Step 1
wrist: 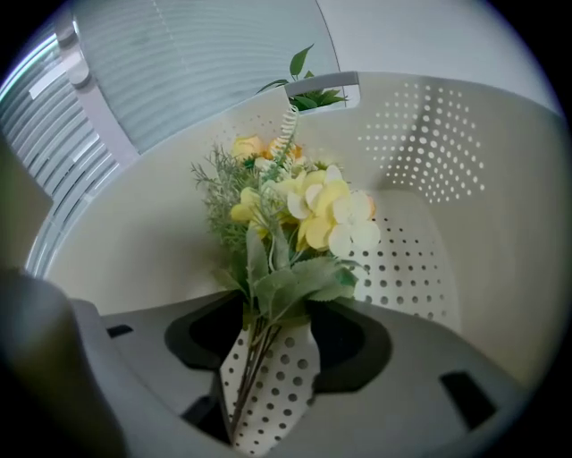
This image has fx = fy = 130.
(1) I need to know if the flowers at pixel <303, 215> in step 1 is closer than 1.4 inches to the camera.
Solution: No.
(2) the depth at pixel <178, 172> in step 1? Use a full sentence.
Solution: The camera is separated from pixel <178, 172> in step 1 by 3.9 inches.
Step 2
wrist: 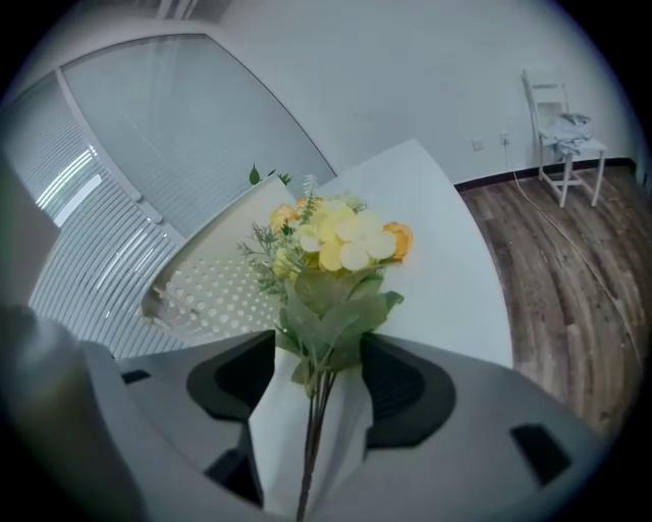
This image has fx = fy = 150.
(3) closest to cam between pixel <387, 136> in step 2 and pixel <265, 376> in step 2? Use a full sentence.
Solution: Between pixel <387, 136> in step 2 and pixel <265, 376> in step 2, the one closer to the camera is pixel <265, 376> in step 2.
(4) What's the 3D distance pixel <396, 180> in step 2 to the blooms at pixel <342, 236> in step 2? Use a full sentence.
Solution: The actual distance between pixel <396, 180> in step 2 and the blooms at pixel <342, 236> in step 2 is close to 10.5 inches.
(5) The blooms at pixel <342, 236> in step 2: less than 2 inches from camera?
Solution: No.
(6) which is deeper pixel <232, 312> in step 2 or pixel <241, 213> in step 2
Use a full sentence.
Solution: Of pixel <232, 312> in step 2 and pixel <241, 213> in step 2, the one sitting further away is pixel <241, 213> in step 2.
